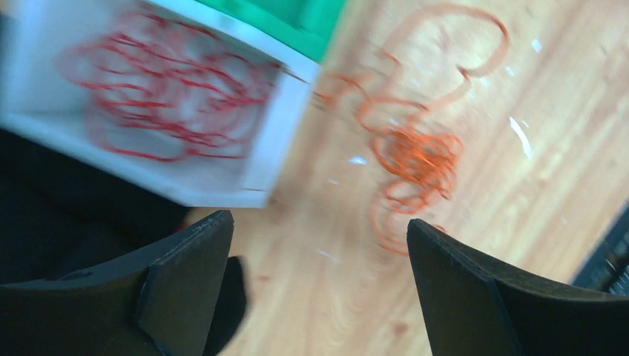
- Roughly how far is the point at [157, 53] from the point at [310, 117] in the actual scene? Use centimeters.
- 13.5 cm.
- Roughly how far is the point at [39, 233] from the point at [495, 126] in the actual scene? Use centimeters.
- 33.8 cm.
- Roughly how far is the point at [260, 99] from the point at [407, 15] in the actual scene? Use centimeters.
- 13.5 cm.
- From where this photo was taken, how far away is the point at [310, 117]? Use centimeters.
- 27.3 cm.
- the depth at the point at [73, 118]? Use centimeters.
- 23.3 cm.
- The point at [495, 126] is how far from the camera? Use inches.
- 10.5 in.
